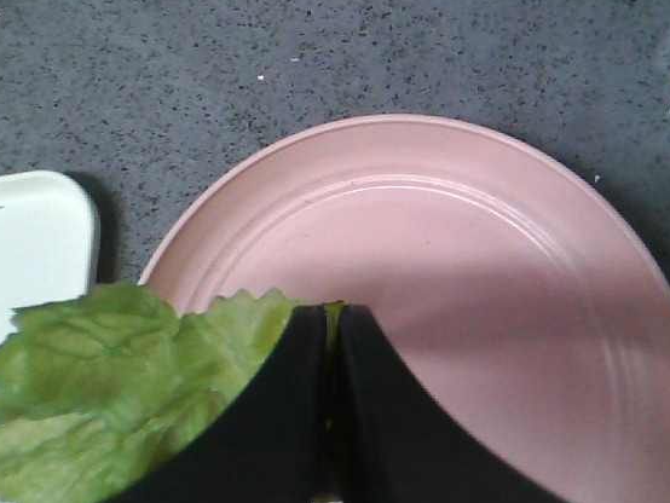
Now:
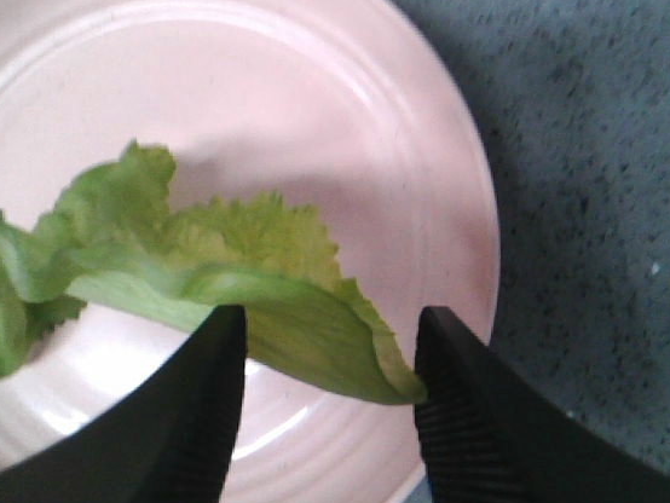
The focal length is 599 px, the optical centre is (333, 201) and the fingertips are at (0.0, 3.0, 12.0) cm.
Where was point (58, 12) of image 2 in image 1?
[312, 179]
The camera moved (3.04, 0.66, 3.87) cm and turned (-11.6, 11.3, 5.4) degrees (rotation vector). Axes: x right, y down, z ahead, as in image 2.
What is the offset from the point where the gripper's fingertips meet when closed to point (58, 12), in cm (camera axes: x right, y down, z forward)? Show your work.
Match in image 1: (312, 179)
Lens distortion: small
With the camera's turn undone = (312, 179) rotated by (11.6, -11.3, -5.4) degrees = (181, 60)
Disparity in x = 181 - 58 = 123 px
Pixels from centre = 181 - 333 = -152 px
Depth = (focal length · move right - pixels from centre · move ahead) / disparity = (599 · 3.04 - (-152) · 3.87) / 123 = (1820.96 - (-588.24)) / 123 = 2409.2 / 123 = 19.6 cm
Right of the camera = (x - centre x) · depth / focal length = (58 - 333) · 19.6 / 599 = -9.0 cm
Down from the camera = (y - centre y) · depth / focal length = (12 - 201) · 19.6 / 599 = -6.2 cm
Offset = (right, down, depth) - fingertips = (-9.0, -6.2, 19.6) - (0.0, 3.0, 12.0) = (-9.0, -9.2, 7.6) cm
Would closing now pinch that exact spot? no
